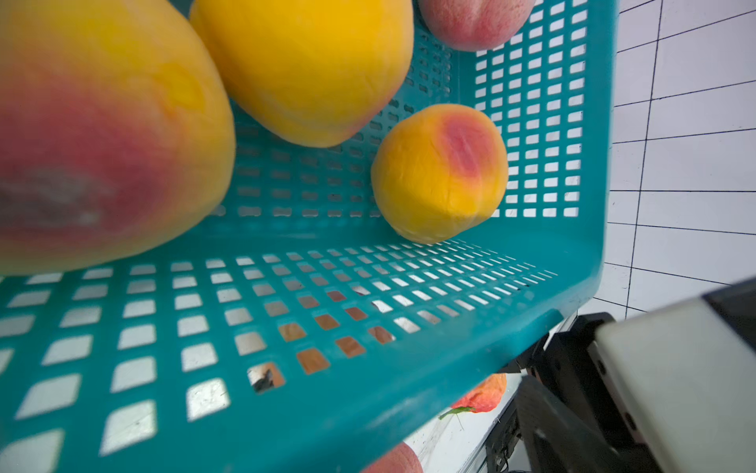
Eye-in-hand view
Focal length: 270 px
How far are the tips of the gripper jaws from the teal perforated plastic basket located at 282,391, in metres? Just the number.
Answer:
0.046
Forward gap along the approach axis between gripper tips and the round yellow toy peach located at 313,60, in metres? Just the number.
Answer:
0.029
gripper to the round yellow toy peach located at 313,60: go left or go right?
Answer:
left
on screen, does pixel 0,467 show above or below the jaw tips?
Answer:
below
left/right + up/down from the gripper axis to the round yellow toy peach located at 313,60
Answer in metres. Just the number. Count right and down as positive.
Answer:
-0.022, -0.096
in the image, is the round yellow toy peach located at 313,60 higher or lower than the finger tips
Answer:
higher
